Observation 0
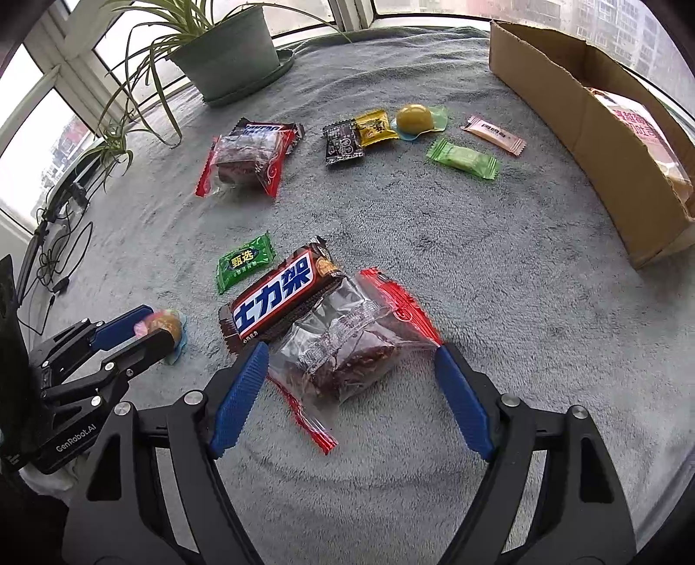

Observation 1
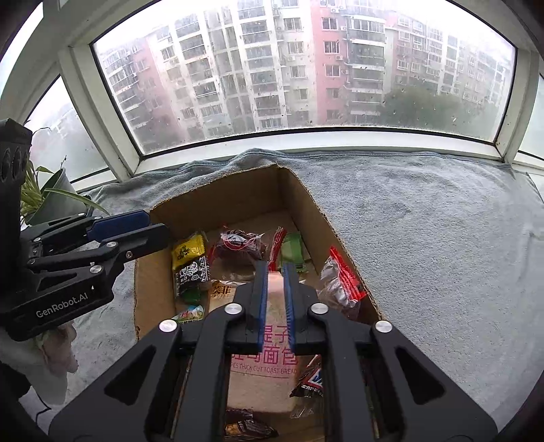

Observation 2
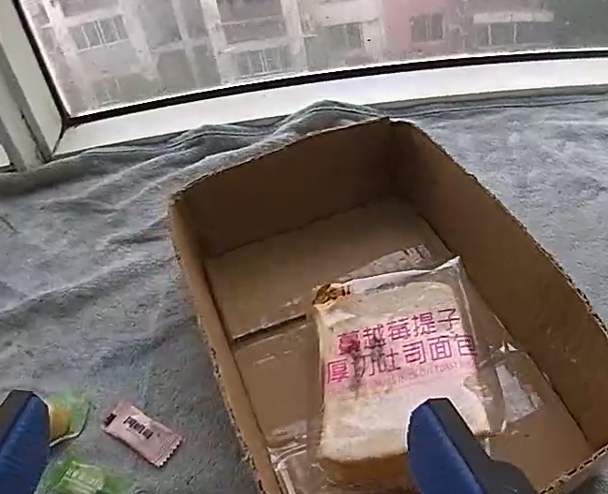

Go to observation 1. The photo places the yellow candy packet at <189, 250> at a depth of 21cm.
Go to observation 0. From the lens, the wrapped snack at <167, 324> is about 14cm away.
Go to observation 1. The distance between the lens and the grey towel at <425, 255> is 18cm.
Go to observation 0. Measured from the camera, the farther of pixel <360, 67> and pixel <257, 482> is pixel <360, 67>.
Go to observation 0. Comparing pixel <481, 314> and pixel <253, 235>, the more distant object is pixel <253, 235>.
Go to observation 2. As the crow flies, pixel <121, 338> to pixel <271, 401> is 11cm.
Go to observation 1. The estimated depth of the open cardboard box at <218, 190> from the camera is 21cm.
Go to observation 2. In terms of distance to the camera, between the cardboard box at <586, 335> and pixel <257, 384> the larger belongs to pixel <257, 384>.
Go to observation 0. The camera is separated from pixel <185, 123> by 30cm.
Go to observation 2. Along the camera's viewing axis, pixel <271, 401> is 30cm out.
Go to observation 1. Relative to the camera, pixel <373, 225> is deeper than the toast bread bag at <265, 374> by 11cm.
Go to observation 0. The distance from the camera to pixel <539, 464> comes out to 8cm.
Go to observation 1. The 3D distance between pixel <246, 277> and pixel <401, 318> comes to 16cm.
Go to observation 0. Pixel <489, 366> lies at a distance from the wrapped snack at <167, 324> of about 19cm.
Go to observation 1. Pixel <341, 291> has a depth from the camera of 11cm.
